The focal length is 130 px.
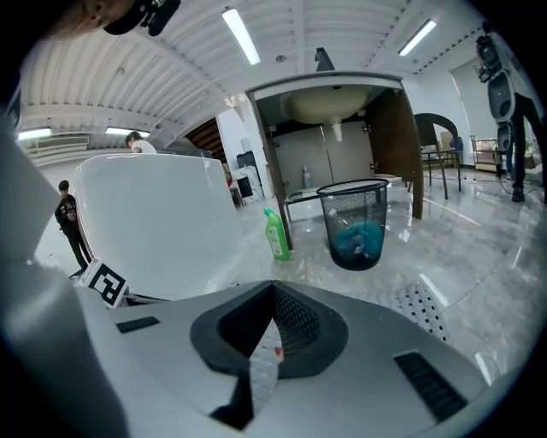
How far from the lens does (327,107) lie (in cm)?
47.3

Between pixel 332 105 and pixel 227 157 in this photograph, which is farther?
pixel 227 157

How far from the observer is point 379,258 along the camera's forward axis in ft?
1.146

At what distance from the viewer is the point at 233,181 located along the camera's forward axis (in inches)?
105.02

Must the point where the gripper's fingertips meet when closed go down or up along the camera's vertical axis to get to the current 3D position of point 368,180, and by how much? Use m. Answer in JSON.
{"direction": "up", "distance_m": 0.190}

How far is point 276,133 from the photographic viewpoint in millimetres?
834

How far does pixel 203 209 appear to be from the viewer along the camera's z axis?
0.576 meters

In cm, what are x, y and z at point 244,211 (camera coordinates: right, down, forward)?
(-44.1, -10.5, 202.2)

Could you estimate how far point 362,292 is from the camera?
283 millimetres

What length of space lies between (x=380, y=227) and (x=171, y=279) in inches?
27.15

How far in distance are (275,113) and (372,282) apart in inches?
34.83

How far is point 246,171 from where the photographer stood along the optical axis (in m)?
2.618

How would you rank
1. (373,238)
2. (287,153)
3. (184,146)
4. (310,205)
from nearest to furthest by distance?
(373,238)
(287,153)
(310,205)
(184,146)

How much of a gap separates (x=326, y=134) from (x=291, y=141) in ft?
0.855

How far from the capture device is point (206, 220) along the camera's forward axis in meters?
0.578

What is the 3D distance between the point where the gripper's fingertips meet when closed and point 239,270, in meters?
0.497

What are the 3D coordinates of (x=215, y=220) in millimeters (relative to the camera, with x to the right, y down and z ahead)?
(-300, 10, 648)

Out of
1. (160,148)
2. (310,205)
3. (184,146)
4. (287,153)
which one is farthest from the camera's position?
(184,146)

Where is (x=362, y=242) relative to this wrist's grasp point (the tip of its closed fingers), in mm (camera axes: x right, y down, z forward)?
(281, 20, 233)

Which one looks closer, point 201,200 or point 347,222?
point 347,222

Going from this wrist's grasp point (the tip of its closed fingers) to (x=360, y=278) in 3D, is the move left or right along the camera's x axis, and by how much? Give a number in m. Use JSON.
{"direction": "right", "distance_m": 0.277}

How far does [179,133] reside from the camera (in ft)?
9.673

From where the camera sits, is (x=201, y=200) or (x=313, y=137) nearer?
(x=201, y=200)

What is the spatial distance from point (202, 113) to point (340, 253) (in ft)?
14.241

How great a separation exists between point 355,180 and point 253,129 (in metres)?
3.117

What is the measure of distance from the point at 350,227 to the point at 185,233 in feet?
1.935

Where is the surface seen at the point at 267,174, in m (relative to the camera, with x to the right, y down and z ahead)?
(-0.129, -1.036, 2.974)
